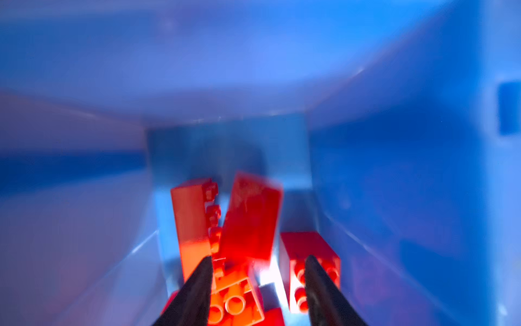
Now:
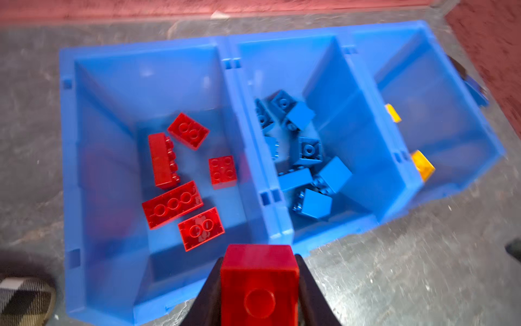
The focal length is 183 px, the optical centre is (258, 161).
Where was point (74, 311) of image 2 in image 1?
out of view
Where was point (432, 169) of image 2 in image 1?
out of view
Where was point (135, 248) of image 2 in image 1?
out of view
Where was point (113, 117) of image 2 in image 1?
[94, 165]
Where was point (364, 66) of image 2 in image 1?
out of view
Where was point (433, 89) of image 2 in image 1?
out of view
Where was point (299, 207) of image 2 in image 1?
out of view
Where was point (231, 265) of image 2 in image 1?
moved
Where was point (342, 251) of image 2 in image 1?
out of view
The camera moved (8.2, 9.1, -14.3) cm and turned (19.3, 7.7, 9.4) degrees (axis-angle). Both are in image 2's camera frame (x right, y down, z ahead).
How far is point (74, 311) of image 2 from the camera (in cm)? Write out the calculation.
In image 1: out of view, so can't triangulate
Depth by eye: about 11.7 cm
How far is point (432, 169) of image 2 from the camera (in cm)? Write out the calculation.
In image 1: out of view, so can't triangulate
Depth by eye: about 26.7 cm
